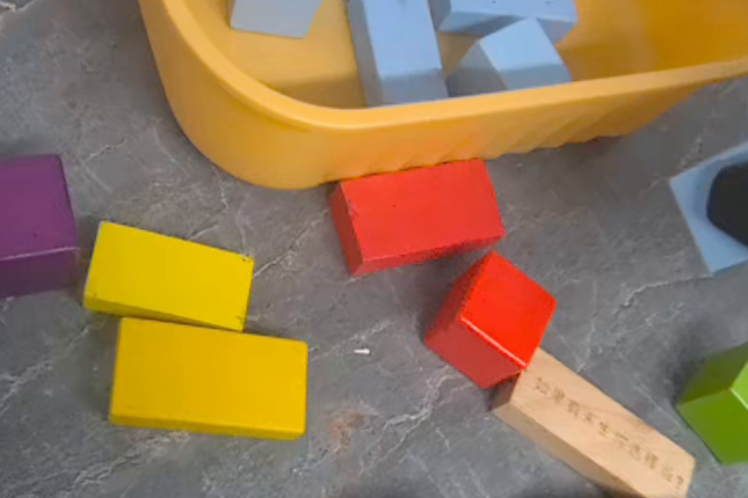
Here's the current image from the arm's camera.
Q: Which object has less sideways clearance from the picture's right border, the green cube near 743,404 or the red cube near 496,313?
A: The green cube.
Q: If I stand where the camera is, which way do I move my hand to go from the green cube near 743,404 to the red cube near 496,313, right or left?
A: Left.
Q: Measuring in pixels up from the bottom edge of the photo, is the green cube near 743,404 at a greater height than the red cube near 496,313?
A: No.
